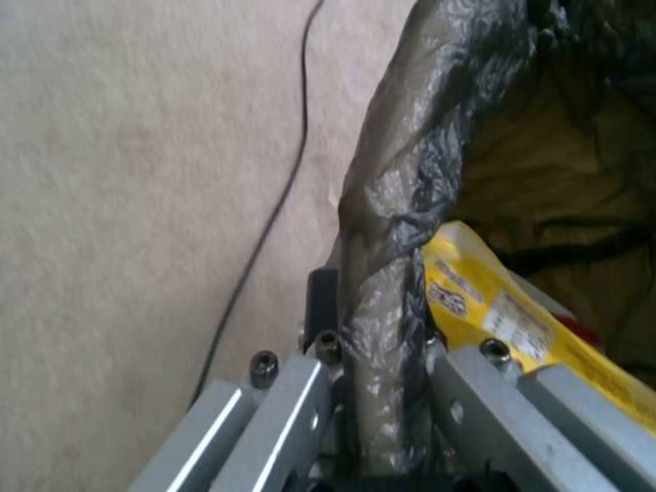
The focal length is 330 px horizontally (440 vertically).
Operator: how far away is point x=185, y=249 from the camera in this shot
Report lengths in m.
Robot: Around 0.401 m.
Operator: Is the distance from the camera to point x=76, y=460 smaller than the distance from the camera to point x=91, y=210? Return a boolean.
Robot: True
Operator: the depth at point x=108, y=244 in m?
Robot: Around 0.365 m.
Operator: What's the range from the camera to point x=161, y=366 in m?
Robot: Around 0.359 m.
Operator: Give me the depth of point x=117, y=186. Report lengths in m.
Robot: Around 0.385 m.
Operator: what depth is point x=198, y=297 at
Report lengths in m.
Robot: Around 0.396 m.
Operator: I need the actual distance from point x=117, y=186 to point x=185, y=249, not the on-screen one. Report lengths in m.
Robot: Around 0.093 m.
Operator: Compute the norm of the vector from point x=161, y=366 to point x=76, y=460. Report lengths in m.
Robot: Around 0.092 m.
